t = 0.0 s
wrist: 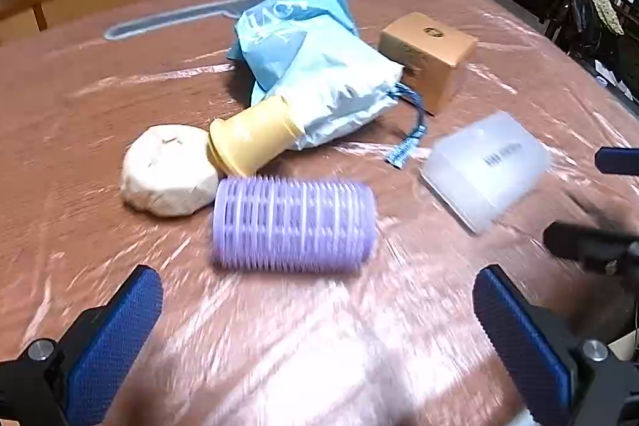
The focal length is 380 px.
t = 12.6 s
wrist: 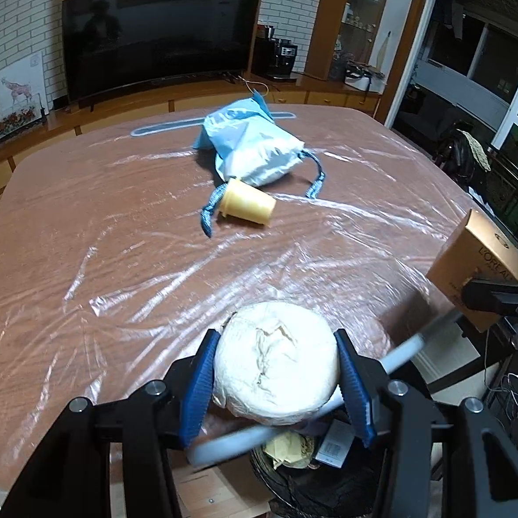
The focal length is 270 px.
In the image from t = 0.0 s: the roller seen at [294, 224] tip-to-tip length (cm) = 7.2
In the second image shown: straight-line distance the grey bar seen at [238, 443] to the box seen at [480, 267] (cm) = 16.3
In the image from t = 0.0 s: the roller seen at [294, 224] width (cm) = 4.3
